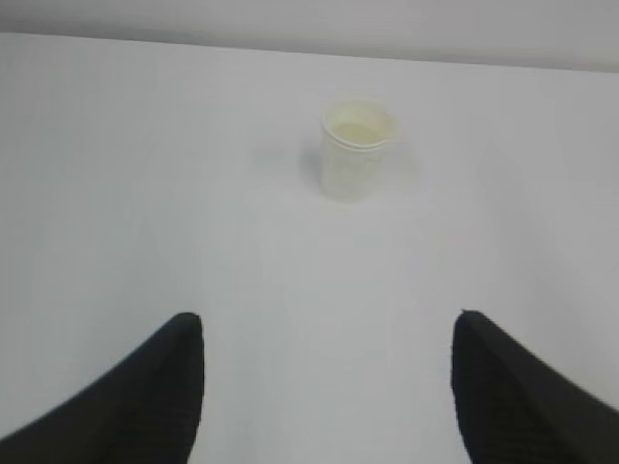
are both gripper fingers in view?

Yes, one shows at the bottom left and the other at the bottom right.

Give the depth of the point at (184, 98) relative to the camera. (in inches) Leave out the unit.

23.9

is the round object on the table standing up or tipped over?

It's standing upright.

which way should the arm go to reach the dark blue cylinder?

The only cylinder here is a pale cream one, not dark blue, and it's toward the far edge of the surface.

